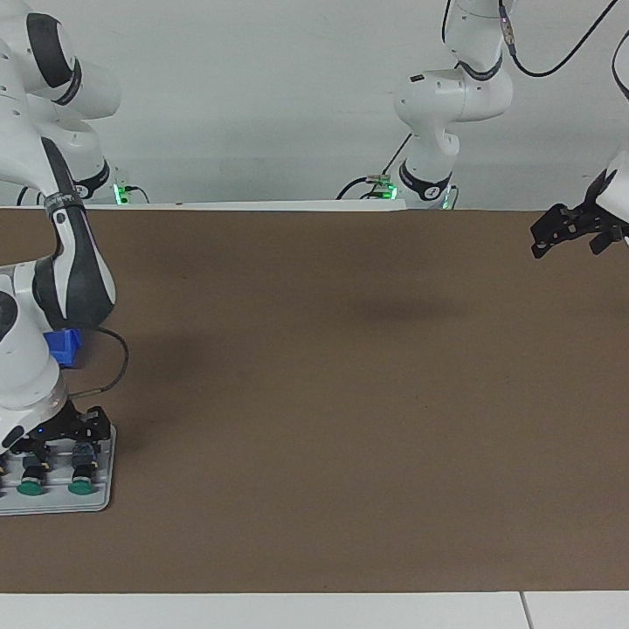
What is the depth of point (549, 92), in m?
1.73
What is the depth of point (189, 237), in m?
1.19
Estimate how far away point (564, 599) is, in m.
0.78
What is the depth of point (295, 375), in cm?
99.5
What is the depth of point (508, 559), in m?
0.81
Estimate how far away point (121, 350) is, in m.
1.02
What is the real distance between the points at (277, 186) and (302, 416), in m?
1.26
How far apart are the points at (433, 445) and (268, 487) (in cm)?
29.3
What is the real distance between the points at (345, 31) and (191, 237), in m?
0.83
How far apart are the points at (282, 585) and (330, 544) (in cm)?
9.5
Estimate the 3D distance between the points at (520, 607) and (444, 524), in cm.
14.4
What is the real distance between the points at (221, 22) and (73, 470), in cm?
126.0
